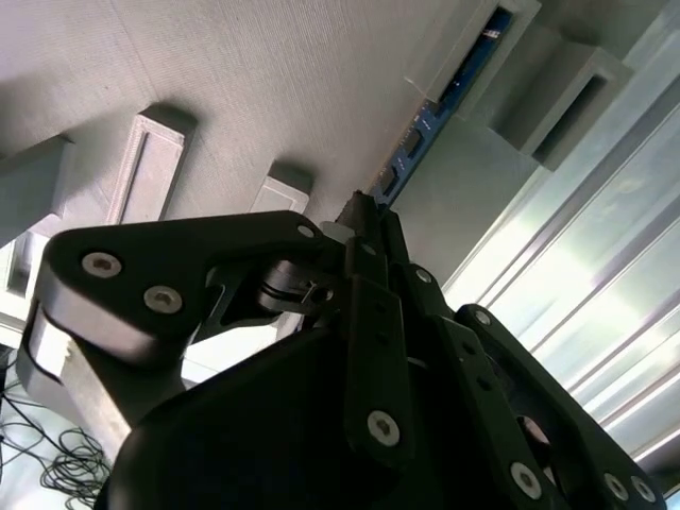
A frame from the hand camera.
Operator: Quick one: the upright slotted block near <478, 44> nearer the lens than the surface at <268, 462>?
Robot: No.
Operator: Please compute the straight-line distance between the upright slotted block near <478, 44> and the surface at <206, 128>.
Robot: 9.5 centimetres.
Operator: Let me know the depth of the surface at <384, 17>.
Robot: 13.4 centimetres.
